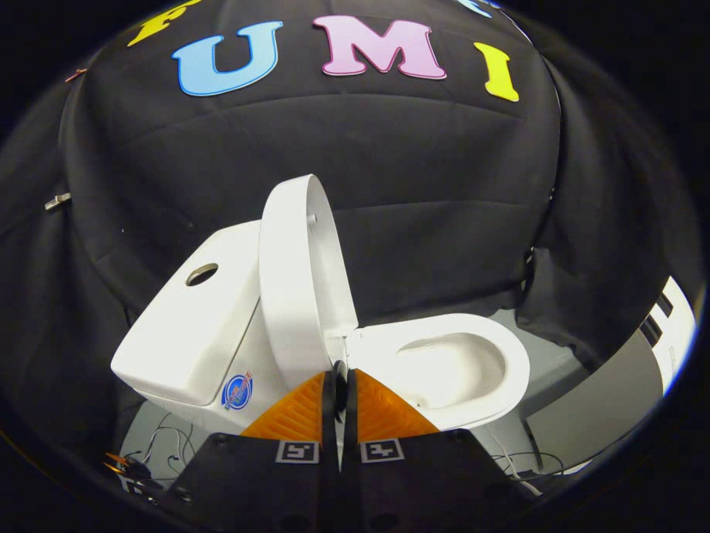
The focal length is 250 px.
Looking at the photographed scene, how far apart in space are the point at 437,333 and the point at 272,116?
0.721m

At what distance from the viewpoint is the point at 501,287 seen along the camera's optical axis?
1.036 metres

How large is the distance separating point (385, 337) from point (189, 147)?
2.421 ft

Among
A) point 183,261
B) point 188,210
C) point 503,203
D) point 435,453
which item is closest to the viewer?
point 435,453

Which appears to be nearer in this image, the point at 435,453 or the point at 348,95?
the point at 435,453

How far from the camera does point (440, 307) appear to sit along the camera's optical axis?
1009 millimetres

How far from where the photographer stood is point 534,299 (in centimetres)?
96.4

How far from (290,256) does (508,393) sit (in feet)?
1.659

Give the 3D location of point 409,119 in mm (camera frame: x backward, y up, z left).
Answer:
(-570, 459, -155)

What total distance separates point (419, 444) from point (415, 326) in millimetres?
491

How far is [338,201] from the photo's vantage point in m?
0.684

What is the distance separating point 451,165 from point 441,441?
783 mm

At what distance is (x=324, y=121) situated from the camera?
0.543 m

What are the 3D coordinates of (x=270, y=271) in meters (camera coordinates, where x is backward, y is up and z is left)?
(-0.134, -0.003, 0.046)

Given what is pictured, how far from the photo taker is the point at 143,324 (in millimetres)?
193

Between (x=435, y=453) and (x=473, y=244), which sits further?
(x=473, y=244)

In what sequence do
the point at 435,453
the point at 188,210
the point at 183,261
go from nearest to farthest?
the point at 435,453, the point at 188,210, the point at 183,261

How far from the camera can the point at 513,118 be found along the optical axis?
57.8cm

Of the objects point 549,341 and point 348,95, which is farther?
point 549,341

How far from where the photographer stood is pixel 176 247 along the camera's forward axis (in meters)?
0.655

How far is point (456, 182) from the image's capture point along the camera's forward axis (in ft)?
2.316

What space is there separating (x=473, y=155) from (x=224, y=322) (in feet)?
2.653

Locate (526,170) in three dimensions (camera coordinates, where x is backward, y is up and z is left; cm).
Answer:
(-70.5, 40.5, -63.6)
